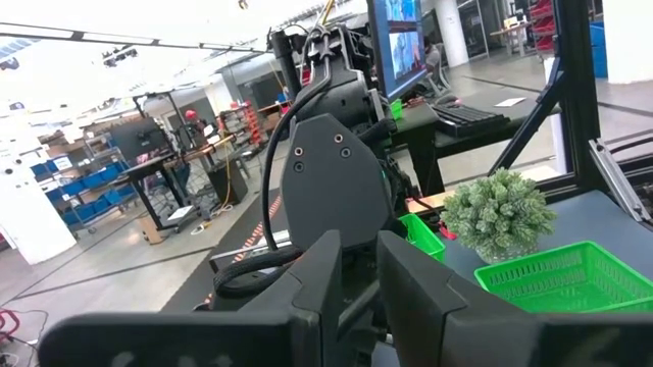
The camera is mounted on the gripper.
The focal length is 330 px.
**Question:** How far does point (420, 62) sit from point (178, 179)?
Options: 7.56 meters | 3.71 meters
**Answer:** 3.71 meters

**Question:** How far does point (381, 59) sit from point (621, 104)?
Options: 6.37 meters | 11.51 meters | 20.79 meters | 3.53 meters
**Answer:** 3.53 meters

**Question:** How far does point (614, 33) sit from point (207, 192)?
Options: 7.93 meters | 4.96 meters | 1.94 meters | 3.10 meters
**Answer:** 4.96 meters

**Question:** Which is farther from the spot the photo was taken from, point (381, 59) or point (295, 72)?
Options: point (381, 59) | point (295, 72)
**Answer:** point (295, 72)

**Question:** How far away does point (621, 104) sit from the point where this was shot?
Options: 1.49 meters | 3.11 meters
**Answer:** 3.11 meters

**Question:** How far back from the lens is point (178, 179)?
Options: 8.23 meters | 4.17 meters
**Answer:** 4.17 meters

